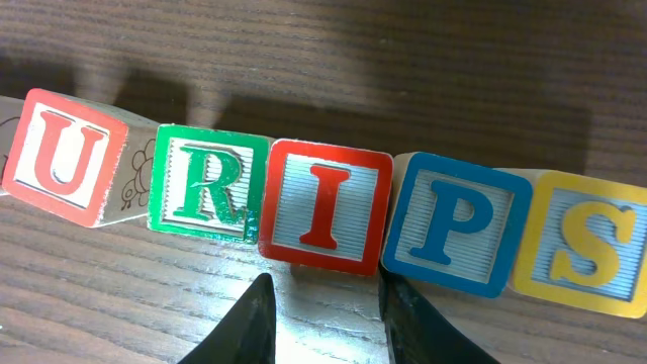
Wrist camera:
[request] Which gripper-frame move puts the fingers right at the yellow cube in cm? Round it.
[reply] right: 6 cm, then up: 2 cm, then back: 1 cm
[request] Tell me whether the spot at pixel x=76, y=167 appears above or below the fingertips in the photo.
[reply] above
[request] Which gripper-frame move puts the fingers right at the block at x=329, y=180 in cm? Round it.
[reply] right: 0 cm, then up: 4 cm, then forward: 0 cm
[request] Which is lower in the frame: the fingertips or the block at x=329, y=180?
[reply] the fingertips
